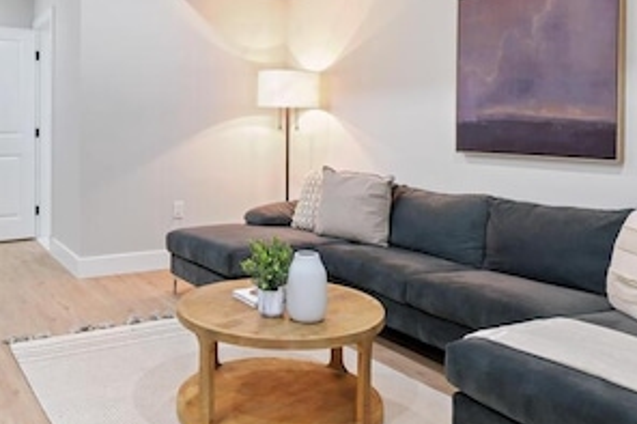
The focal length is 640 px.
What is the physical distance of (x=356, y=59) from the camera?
4.68 m

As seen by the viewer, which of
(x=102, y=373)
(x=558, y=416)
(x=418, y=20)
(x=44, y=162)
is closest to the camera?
(x=558, y=416)

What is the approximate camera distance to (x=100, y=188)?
4.58 meters

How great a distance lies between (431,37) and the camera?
4.11 m

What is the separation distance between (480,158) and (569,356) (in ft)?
6.38

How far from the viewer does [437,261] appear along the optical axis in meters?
3.58

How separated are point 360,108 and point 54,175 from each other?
2.61 metres

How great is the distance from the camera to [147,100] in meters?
4.71

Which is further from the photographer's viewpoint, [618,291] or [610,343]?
[618,291]

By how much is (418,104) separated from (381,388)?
1978 mm

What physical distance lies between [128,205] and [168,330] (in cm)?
150

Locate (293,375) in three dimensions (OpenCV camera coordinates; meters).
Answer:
(-0.13, 0.71, 2.96)

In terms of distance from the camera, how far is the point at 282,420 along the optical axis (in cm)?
257

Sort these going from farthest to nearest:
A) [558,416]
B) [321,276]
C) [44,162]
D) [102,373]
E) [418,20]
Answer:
[44,162]
[418,20]
[102,373]
[321,276]
[558,416]

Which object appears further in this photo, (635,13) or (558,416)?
(635,13)

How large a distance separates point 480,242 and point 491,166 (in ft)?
1.80

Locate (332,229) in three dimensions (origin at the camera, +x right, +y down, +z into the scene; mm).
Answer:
(64, 88, 4044)

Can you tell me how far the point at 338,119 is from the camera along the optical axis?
489 centimetres

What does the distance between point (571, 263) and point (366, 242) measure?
3.85 ft

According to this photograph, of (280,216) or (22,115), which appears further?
(22,115)

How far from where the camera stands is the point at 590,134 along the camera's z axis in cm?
332

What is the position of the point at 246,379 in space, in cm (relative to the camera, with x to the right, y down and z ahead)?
(-33, 72, 290)

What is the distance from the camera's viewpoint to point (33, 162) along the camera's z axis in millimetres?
5784
